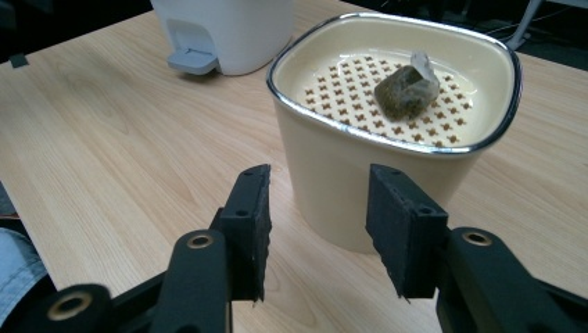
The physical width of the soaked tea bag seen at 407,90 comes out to 3.1cm.
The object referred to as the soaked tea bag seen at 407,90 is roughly 4.3cm long.
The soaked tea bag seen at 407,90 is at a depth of 19.5cm.
